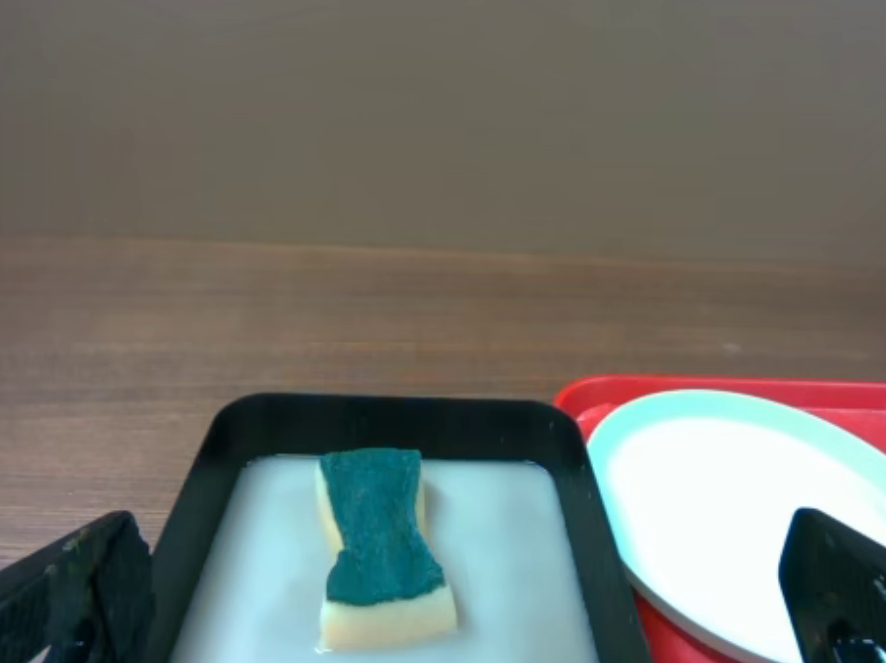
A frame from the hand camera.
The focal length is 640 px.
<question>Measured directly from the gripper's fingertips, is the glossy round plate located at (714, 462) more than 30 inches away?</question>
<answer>No.</answer>
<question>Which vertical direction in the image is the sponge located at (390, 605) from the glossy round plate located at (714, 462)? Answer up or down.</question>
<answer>down</answer>
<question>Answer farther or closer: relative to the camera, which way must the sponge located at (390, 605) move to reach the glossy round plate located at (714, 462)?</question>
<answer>farther</answer>
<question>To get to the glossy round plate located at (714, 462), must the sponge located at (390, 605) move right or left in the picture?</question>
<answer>right</answer>
